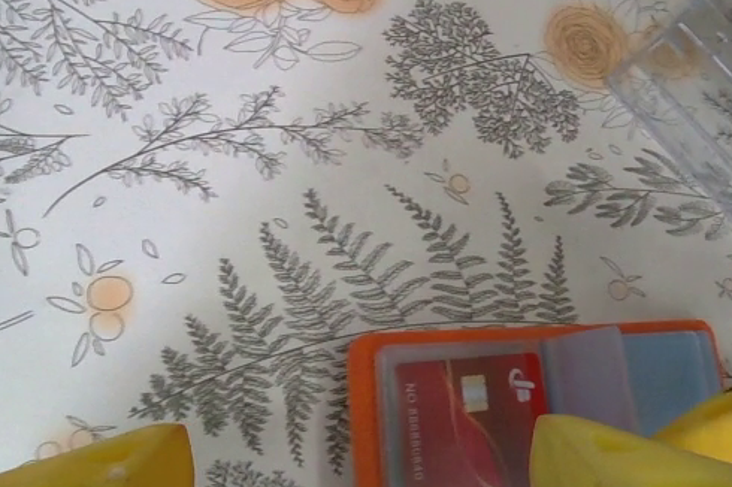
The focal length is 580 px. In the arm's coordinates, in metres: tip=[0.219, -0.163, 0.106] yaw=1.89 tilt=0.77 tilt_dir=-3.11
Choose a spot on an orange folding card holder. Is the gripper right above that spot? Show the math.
Orange folding card holder: pixel (526, 332)
Spot straight below the gripper: (282, 427)
Offset right in the picture ≈ 0.080 m
Offset up in the picture ≈ 0.029 m
Picture right, in the arm's axes = (cos(yaw), sin(yaw)) = (cos(1.89), sin(1.89)) = (-0.314, 0.949)
Picture up, in the arm's axes = (-sin(yaw), cos(yaw)) = (-0.949, -0.314)
Move = offset right × picture right + offset up × picture up = 0.080 × (-0.314, 0.949) + 0.029 × (-0.949, -0.314) = (-0.053, 0.067) m
Goal = tip + move = (0.219, -0.163) + (-0.053, 0.067) = (0.166, -0.096) m
Length of the move = √((-0.053)² + 0.067²) = 0.085 m
Lined up (within 0.02 m)? 0.085 ≥ 0.02, so no
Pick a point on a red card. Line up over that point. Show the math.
Red card: pixel (466, 472)
Spot straight below the gripper: (282, 427)
Offset right in the picture ≈ 0.051 m
Offset up in the picture ≈ -0.014 m
Picture right, in the arm's axes = (cos(yaw), sin(yaw)) = (cos(1.89), sin(1.89)) = (-0.314, 0.949)
Picture up, in the arm's axes = (-sin(yaw), cos(yaw)) = (-0.949, -0.314)
Move = offset right × picture right + offset up × picture up = 0.051 × (-0.314, 0.949) + (-0.014) × (-0.949, -0.314) = (-0.003, 0.053) m
Goal = tip + move = (0.219, -0.163) + (-0.003, 0.053) = (0.216, -0.110) m
Length of the move = √((-0.003)² + 0.053²) = 0.053 m
Lined up to begin with (within 0.02 m)? 0.053 ≥ 0.02, so no
